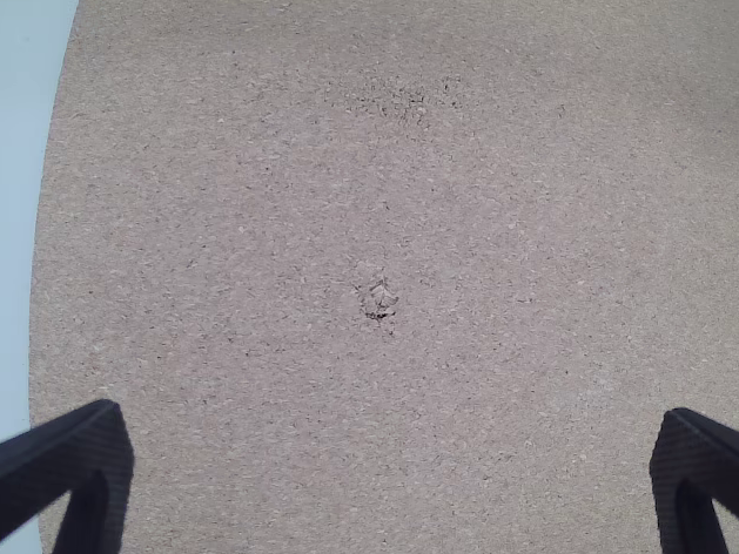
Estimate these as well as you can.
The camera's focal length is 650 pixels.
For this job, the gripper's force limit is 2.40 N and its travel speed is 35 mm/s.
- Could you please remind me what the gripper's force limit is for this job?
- 2.40 N
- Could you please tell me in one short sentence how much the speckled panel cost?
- I can't tell its price from a photo.
- Find the distance between the point at pixel (17, 208) and the board at pixel (228, 232).
- 8.1 cm
- Work out how far pixel (188, 532) is from the small scuff at pixel (380, 298).
- 10.2 cm
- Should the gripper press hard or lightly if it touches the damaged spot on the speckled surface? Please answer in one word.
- Lightly
- Camera-to-point at pixel (17, 208) range?
- 19.4 cm
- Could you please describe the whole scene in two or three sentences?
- A flat, speckled brownish-grey surface fills most of the view, with a damaged spot near the middle and a patch of dark marks towards the top. A pale bluish-white strip runs along the left edge. Two dark gripper fingers reach in from the lower corners, and nothing is held between them.
